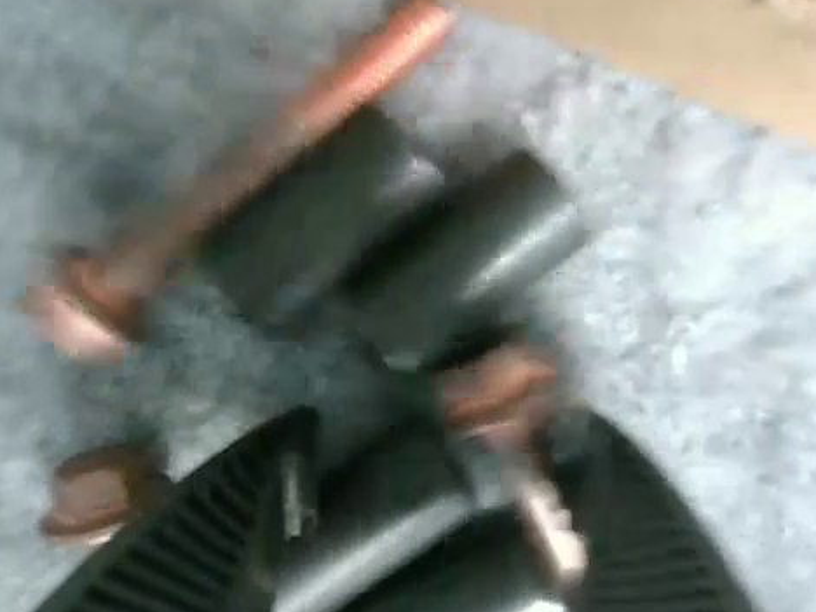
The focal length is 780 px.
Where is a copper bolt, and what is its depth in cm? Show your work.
Pixel: (88, 311)
Edges: (52, 342), (436, 0)
Span in pixels = √((436 - 52)² + (342 - 0)²) = 514 px
Real span ≈ 7.2 cm
Distance from the camera = focal length × real span / span in pixels = 780 × 7.2 / 514 = 10.9 cm
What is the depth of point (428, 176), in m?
0.106
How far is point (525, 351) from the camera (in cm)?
11.7
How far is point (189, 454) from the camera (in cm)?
12.6
